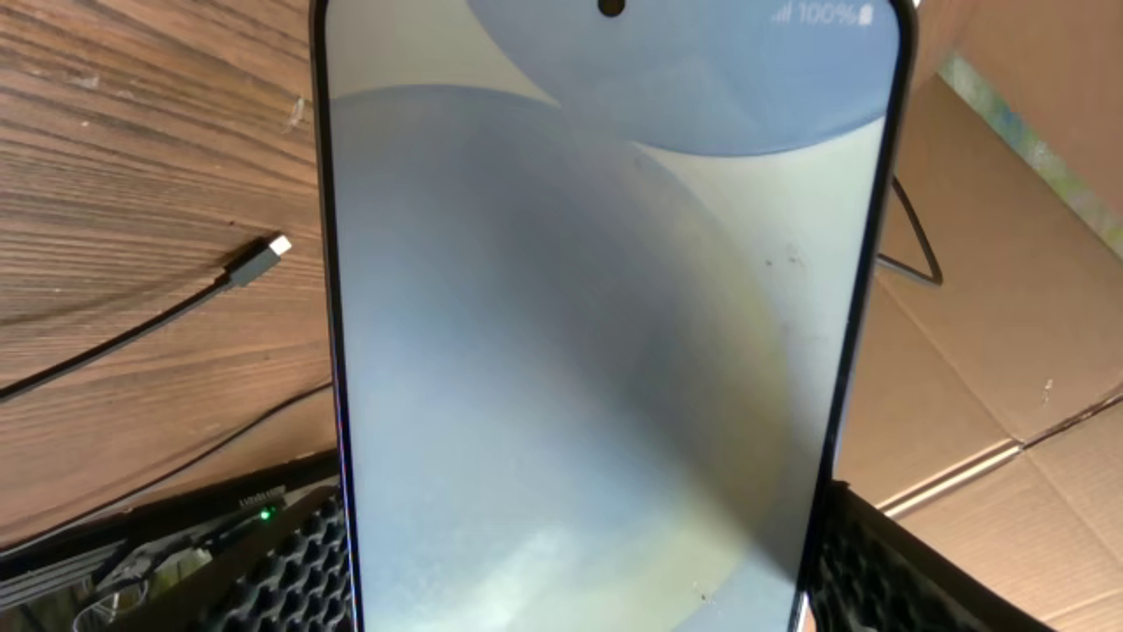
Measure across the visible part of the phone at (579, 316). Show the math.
Actual size ≈ 7.5 cm
Opposite edges: (330, 316), (860, 316)
Size in the image = 860 - 330 = 530 px
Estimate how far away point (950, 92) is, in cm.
74.1
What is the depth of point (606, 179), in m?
0.074
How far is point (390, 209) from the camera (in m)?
0.077
